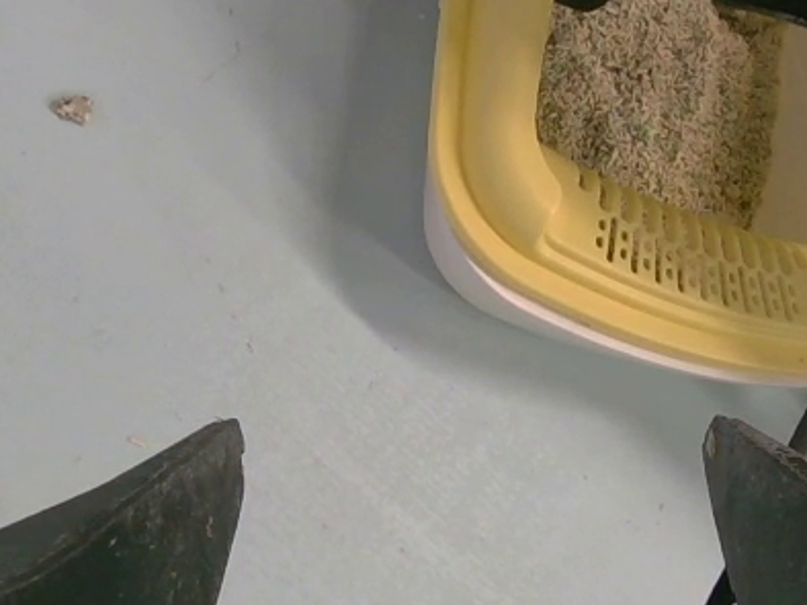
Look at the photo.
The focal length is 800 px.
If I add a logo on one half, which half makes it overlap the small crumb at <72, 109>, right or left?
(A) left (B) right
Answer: (A) left
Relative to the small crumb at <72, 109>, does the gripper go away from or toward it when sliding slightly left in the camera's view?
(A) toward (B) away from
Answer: (A) toward
